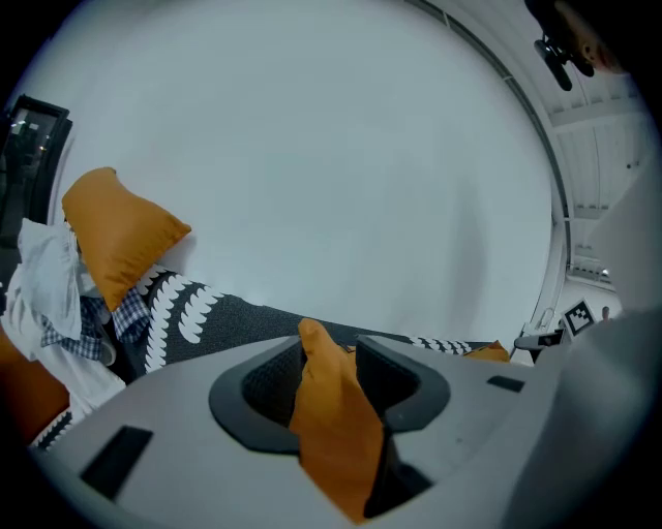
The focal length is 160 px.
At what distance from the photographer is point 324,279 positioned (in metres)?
0.314

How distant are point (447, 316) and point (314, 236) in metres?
0.465

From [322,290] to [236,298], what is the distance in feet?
0.555

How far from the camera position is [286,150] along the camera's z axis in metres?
0.266

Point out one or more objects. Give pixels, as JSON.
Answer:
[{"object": "white cloth", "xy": [41, 311]}, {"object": "checked cloth", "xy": [128, 311]}]

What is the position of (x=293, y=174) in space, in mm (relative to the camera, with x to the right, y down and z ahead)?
(-72, -171, 276)

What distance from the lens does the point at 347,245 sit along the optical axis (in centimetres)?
31.5

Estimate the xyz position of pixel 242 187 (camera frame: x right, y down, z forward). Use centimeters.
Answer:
(-16.9, -14.3, 26.1)

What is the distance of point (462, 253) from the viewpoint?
0.385 m

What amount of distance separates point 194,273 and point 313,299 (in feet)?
0.837

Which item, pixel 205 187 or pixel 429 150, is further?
pixel 429 150

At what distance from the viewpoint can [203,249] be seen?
260mm

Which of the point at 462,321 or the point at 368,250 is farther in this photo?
the point at 462,321

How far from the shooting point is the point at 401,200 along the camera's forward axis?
0.326 meters

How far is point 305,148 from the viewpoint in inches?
10.71

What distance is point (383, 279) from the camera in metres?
0.340

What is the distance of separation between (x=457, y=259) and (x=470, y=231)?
10.5 cm

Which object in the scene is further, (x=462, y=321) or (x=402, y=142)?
(x=462, y=321)
